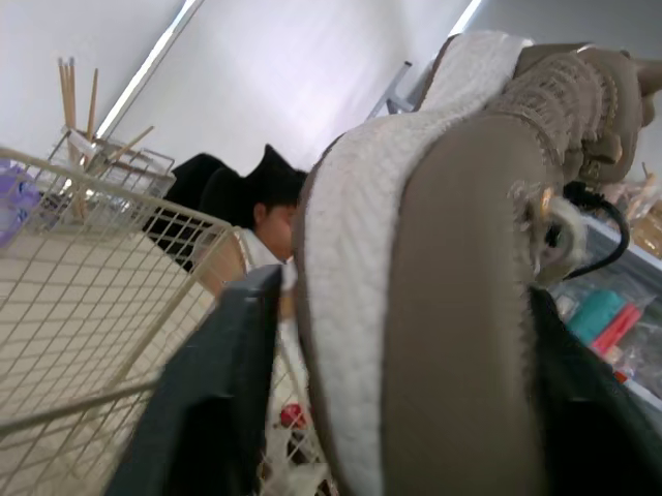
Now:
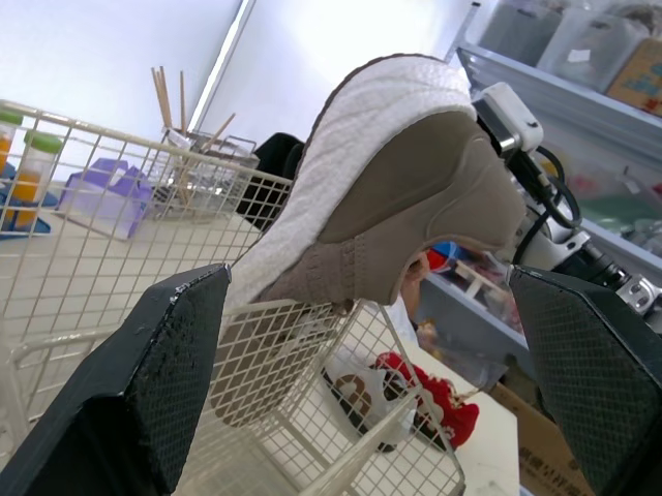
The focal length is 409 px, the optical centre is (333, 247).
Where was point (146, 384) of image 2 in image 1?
on the gripper
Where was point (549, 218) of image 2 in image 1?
moved
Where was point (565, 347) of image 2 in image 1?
on the gripper
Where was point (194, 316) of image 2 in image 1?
on the gripper
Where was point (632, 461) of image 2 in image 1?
on the gripper
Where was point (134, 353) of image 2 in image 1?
on the gripper
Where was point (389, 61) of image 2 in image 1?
moved
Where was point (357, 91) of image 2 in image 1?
moved
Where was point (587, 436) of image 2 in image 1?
on the gripper
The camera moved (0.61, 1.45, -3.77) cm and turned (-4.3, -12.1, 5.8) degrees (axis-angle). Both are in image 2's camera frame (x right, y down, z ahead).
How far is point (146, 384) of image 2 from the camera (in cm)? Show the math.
Match in image 1: it moves with the camera, so can't triangulate
Depth ≈ 6.1 cm
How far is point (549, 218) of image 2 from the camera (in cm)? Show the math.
Match in image 1: it moved, so can't triangulate
Depth ≈ 32.8 cm
